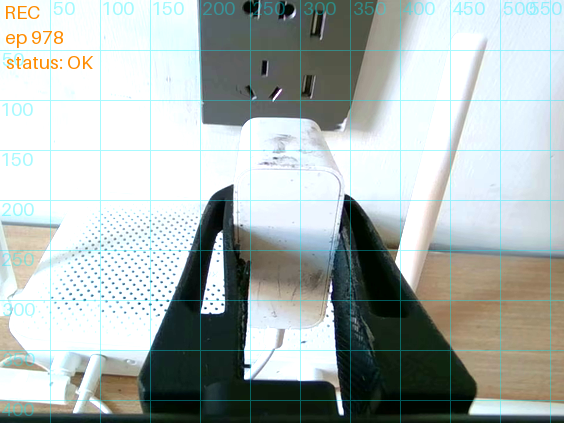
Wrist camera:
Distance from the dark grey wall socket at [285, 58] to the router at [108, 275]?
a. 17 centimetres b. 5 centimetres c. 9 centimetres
a

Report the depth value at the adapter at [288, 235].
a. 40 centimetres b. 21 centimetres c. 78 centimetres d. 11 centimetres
d

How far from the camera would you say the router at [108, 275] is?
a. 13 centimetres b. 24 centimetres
b

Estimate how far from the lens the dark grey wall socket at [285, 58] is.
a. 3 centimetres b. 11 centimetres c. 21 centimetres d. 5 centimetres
c

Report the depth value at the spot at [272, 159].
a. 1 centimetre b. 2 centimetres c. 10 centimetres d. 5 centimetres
c

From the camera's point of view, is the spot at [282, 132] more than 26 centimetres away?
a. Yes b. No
b

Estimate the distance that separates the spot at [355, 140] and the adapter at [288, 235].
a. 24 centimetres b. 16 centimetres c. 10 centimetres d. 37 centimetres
b

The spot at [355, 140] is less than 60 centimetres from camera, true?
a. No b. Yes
b

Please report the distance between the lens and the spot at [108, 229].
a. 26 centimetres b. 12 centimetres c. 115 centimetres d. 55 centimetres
a

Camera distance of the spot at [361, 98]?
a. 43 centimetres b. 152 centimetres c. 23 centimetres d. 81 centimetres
c

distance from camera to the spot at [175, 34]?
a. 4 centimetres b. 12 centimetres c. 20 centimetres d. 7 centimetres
c

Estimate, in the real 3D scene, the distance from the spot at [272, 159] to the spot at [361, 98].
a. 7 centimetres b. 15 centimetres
b

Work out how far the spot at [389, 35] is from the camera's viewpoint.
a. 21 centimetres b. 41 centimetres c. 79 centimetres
a

